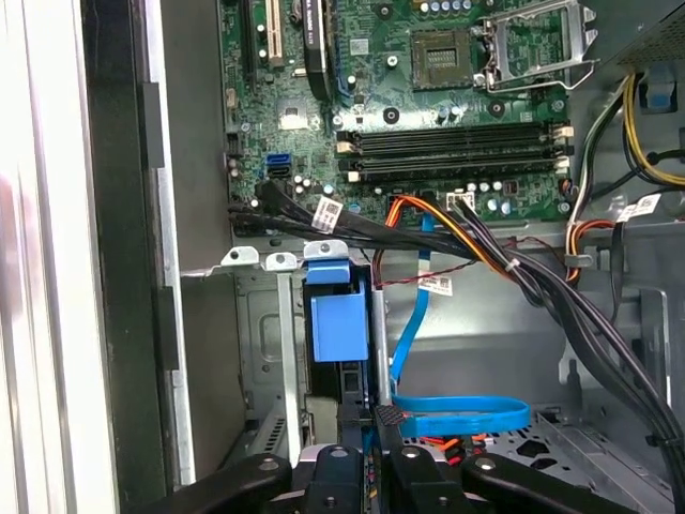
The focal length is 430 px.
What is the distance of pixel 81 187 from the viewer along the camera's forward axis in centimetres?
33.5

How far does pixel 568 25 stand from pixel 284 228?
0.766ft

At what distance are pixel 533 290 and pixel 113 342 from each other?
21.5 centimetres

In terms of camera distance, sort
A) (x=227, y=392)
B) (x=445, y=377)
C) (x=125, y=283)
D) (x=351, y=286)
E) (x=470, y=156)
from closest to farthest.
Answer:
(x=125, y=283)
(x=351, y=286)
(x=227, y=392)
(x=470, y=156)
(x=445, y=377)

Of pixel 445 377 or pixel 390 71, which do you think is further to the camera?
pixel 445 377

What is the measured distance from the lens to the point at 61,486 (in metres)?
0.341

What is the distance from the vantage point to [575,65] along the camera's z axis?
0.280m

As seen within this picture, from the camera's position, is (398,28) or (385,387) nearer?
(385,387)

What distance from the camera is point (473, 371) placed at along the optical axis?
325 mm

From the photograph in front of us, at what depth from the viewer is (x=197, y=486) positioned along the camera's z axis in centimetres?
9.7

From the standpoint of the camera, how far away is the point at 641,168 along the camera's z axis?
27.1 centimetres

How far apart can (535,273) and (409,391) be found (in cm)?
13.7

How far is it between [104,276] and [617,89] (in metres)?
0.343

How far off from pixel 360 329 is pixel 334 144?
178 mm

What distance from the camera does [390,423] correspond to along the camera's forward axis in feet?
0.463

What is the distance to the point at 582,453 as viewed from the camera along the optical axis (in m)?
0.245

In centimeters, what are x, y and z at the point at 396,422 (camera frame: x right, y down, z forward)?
(1.9, 5.4, 14.2)

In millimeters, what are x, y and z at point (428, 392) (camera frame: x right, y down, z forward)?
(68, 101, 327)

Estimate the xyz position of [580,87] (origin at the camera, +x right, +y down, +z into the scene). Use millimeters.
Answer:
(175, -126, 305)

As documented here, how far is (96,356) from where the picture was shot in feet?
1.108

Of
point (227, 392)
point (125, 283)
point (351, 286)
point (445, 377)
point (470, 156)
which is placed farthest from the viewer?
point (445, 377)

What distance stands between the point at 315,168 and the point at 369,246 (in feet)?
0.289

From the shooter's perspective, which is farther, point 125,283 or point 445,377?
point 445,377
